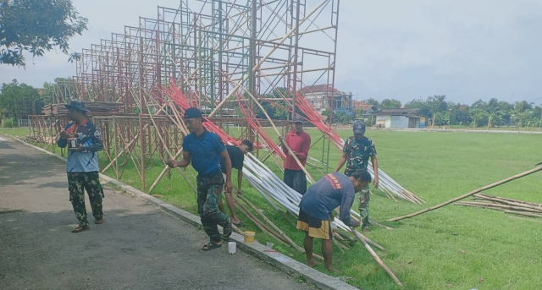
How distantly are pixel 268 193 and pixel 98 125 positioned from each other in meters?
10.5

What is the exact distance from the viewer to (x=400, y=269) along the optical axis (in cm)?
394

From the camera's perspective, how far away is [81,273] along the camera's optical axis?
11.5ft

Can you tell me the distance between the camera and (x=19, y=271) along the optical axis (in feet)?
11.4

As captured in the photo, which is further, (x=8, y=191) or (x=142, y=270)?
(x=8, y=191)

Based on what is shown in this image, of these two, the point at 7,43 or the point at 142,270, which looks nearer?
the point at 142,270

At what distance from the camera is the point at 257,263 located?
3865 mm

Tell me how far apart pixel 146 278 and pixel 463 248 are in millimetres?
4098

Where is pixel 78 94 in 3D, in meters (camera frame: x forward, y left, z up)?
(18.58, 10.48, 2.76)

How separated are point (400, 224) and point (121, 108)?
34.0 feet

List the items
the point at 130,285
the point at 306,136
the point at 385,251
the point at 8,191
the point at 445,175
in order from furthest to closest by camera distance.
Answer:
the point at 445,175, the point at 8,191, the point at 306,136, the point at 385,251, the point at 130,285

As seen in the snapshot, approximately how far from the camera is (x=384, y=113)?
2499 inches

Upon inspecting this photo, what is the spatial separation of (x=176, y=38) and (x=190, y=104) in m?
7.52

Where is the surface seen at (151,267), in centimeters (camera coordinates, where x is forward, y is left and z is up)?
(369, 129, -133)

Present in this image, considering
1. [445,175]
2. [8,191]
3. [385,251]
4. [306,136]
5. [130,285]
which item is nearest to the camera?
[130,285]

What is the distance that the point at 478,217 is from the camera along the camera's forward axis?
6.18 meters

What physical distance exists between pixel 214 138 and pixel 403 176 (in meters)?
8.39

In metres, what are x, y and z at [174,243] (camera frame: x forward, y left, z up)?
(4.43, 1.26, -1.27)

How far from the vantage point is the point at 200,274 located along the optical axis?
3559 mm

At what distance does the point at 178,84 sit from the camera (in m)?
10.8

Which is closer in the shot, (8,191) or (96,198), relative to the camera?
(96,198)

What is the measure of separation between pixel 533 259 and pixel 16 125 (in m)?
48.5

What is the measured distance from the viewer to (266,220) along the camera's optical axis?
4895mm
